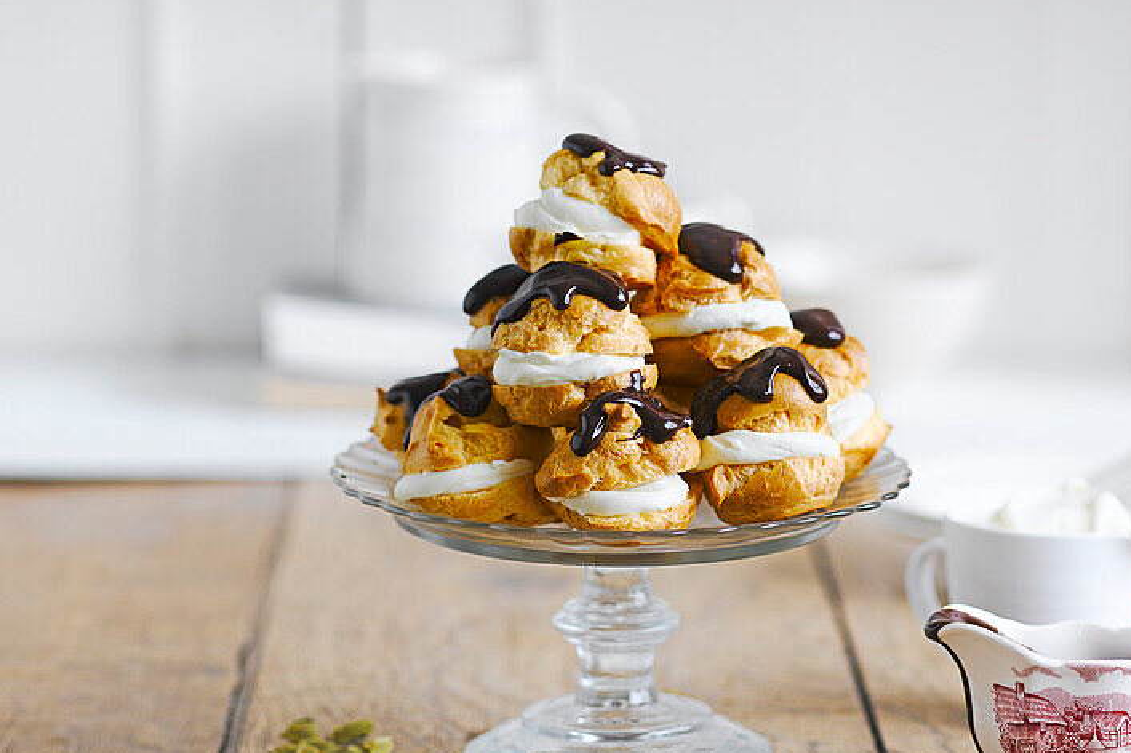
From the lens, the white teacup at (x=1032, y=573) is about 1.36 m away.
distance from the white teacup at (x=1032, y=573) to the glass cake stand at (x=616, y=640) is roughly 0.18 m
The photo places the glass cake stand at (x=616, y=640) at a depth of 1.33 m.
